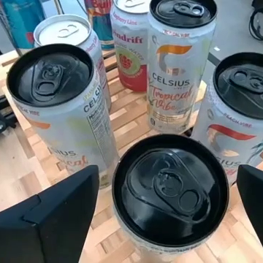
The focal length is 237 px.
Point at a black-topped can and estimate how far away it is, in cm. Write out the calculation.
Position in the image: (169, 185)
Edge pixels: (141, 140), (196, 246)
Size in the image = sqrt((196 - 141)**2 + (246 - 140)**2) = 119 px
Actual size ~ 5.3 cm
Depth = focal length * actual size / size in the image = 237 * 5.3 / 119 = 10.6 cm
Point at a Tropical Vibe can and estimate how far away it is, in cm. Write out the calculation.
Position in the image: (180, 61)
Edge pixels: (147, 65), (204, 66)
Size in the image = sqrt((204 - 147)**2 + (66 - 65)**2) = 57 px
Actual size ~ 5.2 cm
Depth = focal length * actual size / size in the image = 237 * 5.2 / 57 = 21.6 cm
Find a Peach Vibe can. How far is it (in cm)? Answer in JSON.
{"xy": [249, 117], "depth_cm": 13.4}
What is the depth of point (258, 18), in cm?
212.0
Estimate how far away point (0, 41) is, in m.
1.85
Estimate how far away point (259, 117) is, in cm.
13.3
